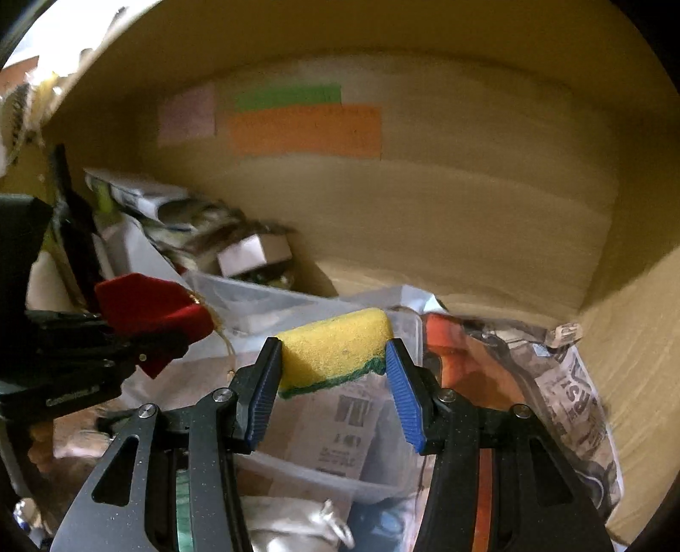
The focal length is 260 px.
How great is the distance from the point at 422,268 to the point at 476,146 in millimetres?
163

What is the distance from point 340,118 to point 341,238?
0.496ft

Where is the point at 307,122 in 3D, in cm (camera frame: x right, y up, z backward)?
(-3.7, 18.2, -27.3)

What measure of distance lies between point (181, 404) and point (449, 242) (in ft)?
1.120

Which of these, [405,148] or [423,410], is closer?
[423,410]

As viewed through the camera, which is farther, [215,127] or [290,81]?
[215,127]

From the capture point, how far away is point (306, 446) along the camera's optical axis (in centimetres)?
18.7

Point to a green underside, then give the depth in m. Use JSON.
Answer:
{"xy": [331, 380], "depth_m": 0.111}

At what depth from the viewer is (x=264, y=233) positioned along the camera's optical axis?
0.312m

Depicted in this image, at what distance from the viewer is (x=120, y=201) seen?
0.832 ft

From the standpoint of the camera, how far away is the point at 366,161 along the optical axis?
0.912 feet

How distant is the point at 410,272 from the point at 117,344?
1.028 feet

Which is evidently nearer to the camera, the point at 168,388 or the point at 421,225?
the point at 168,388

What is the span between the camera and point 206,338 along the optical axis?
11.05 inches

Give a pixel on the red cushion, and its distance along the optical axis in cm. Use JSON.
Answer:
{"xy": [148, 306], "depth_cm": 14.7}

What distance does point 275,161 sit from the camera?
310mm

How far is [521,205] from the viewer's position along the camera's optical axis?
23.9 centimetres

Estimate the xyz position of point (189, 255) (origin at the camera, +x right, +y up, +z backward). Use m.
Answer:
(-0.186, 0.026, -0.288)

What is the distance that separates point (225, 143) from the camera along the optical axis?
12.38 inches
